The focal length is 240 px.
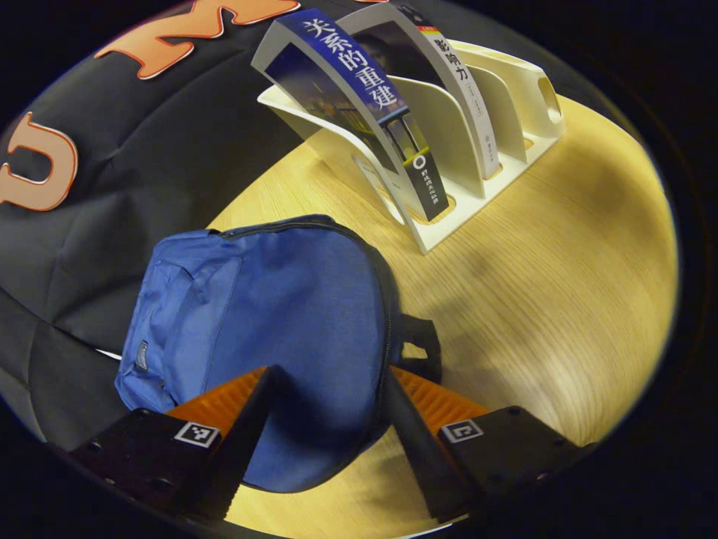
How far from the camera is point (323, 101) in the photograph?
0.17 metres

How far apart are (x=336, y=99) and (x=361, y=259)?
0.493ft

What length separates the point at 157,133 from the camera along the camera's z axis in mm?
267

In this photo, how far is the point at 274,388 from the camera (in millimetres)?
142

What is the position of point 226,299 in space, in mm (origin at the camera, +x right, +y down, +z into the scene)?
(-138, 35, 221)

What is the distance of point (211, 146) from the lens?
0.38 m

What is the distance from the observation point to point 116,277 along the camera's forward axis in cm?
42.8

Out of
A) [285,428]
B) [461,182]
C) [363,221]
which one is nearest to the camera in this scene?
[285,428]

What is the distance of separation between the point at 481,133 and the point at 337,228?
0.619 feet

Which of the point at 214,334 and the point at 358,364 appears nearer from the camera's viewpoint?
the point at 358,364

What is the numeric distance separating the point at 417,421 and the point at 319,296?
12.5 centimetres

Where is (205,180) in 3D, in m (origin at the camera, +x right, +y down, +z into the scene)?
(-0.346, -0.243, 0.436)

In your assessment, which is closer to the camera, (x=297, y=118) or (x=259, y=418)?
(x=259, y=418)

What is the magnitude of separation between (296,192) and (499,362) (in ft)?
1.35

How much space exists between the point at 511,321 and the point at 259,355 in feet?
0.68

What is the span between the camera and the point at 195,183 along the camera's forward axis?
427 millimetres

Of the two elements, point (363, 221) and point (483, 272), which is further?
point (363, 221)

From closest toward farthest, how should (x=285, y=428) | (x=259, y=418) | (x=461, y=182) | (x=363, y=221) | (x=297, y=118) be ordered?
(x=259, y=418) → (x=285, y=428) → (x=297, y=118) → (x=461, y=182) → (x=363, y=221)

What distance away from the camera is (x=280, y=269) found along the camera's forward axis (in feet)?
0.70

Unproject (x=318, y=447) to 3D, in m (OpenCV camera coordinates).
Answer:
(-0.020, 0.136, 0.118)

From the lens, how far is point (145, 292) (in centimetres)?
27.9

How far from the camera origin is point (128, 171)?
281mm

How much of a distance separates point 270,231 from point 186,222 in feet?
1.44
